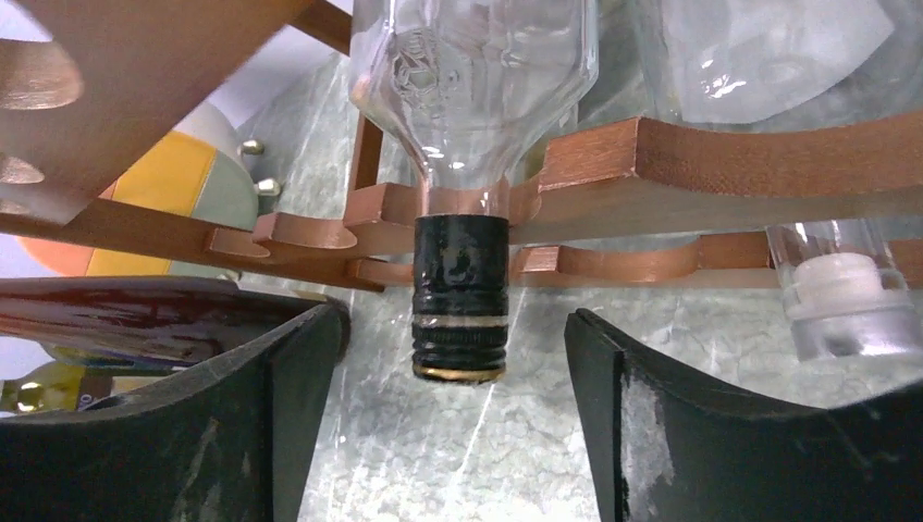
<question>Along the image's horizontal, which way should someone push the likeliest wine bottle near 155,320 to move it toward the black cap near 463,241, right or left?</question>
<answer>Right.</answer>
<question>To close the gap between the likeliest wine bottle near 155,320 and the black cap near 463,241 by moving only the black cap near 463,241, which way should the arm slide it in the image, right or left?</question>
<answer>Left.</answer>
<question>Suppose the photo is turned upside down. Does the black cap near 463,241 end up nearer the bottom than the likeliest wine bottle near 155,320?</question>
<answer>Yes.</answer>
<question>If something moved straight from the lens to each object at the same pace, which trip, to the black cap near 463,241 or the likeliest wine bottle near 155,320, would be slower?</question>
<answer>The likeliest wine bottle.</answer>
